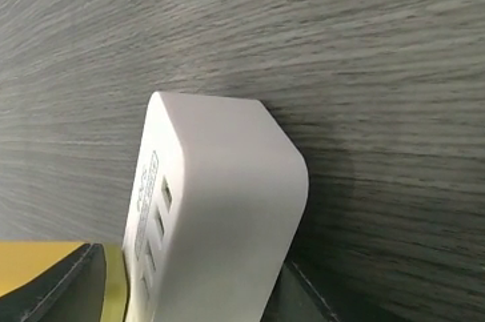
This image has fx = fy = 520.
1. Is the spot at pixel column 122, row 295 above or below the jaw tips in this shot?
Below.
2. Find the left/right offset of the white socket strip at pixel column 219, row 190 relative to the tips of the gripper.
8 millimeters right.
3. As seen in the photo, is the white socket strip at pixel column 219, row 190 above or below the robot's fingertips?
Above.
